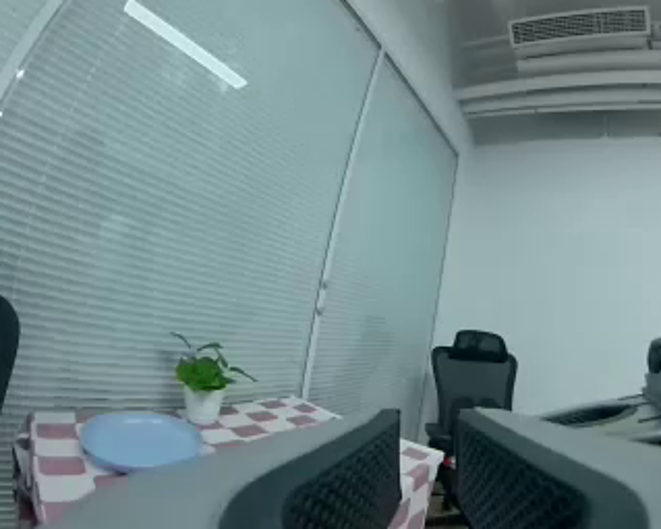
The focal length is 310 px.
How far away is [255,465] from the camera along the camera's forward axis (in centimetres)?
7.6

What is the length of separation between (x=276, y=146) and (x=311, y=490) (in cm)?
113.0

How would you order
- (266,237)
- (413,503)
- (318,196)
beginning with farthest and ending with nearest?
1. (318,196)
2. (266,237)
3. (413,503)

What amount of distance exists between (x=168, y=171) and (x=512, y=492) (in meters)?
0.97

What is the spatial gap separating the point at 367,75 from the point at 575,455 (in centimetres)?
164.3

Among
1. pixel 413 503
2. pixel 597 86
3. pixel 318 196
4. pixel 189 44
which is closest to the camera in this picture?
pixel 413 503

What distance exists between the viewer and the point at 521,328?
1738mm

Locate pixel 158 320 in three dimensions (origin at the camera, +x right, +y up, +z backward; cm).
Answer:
(-47.5, -15.0, -85.5)

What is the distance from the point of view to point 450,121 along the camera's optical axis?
2074 millimetres

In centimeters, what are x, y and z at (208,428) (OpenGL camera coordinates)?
(-32.9, -41.0, -77.1)

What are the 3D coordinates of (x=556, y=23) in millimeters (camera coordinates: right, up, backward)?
(1305, 1565, -1317)

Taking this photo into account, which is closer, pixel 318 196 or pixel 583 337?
pixel 318 196

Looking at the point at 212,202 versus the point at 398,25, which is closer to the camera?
the point at 212,202

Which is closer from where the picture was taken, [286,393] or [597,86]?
[286,393]

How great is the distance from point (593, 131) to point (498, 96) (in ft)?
2.76

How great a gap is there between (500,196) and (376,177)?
118.6 cm

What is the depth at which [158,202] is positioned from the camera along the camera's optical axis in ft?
2.74

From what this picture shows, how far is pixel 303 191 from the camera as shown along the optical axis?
118.8cm

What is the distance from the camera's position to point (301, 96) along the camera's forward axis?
113.2 centimetres

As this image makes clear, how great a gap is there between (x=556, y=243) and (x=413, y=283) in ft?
3.45

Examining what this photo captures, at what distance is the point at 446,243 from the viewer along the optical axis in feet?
7.13

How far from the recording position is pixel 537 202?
6.190ft

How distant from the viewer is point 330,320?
1318 millimetres
